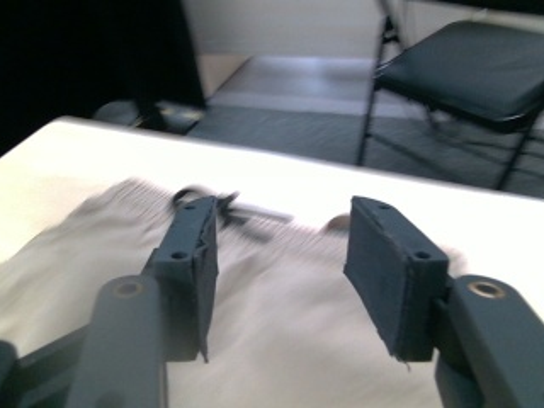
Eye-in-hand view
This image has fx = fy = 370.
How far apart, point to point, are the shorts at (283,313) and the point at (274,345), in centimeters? Approx. 2.7 cm
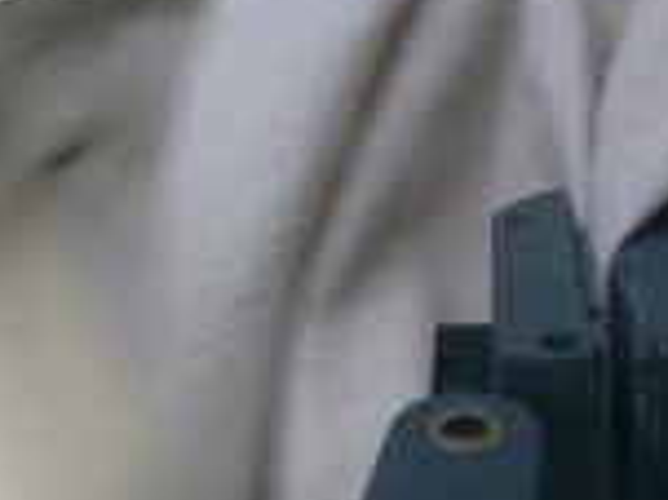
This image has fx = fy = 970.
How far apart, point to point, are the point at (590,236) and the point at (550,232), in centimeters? Approx. 0.5 cm
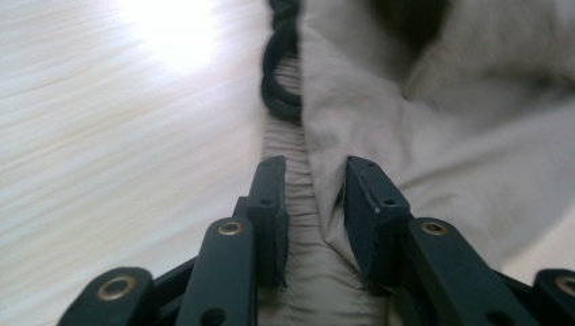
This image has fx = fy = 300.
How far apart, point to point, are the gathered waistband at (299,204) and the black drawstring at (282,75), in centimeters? Approx. 7.5 cm
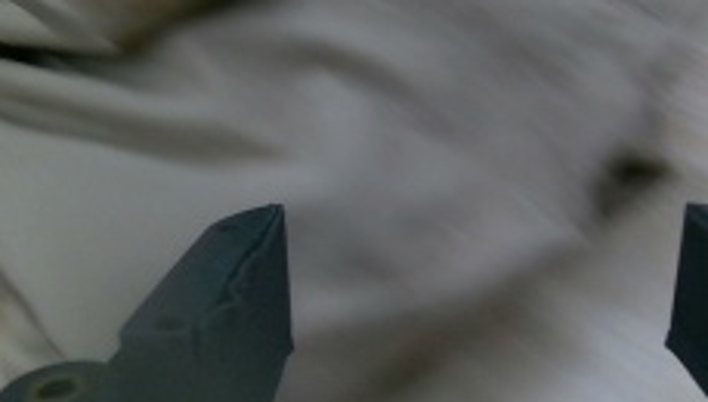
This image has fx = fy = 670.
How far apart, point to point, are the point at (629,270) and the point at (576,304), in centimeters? Approx. 1.8 cm
